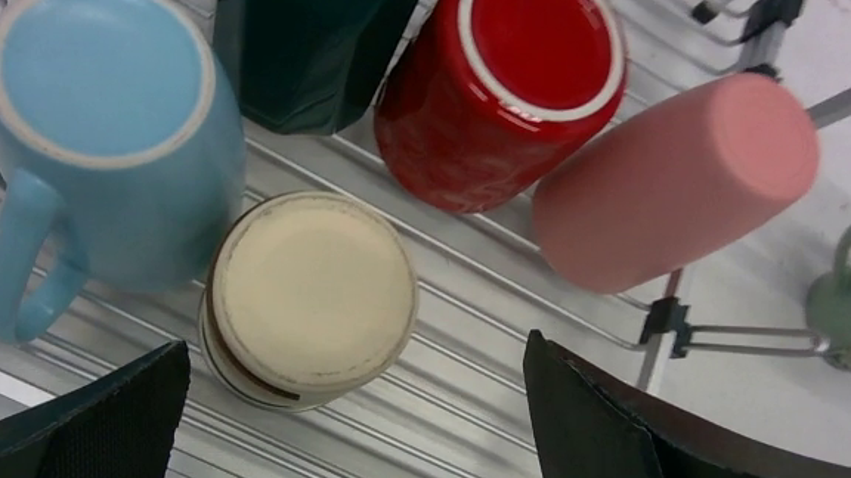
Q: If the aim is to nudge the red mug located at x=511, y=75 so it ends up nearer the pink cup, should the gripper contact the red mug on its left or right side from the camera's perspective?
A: left
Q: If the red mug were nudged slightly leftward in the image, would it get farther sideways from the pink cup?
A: yes
